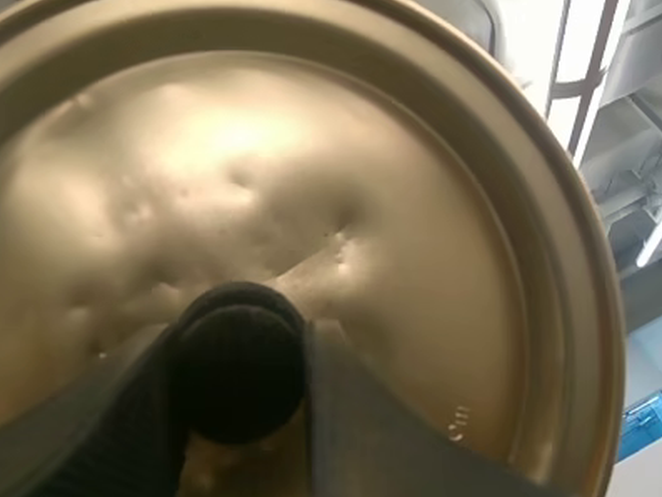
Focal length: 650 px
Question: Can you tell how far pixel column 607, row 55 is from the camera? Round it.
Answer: about 244 centimetres

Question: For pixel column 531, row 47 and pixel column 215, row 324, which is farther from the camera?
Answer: pixel column 531, row 47

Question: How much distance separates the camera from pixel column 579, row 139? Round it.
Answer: about 320 centimetres

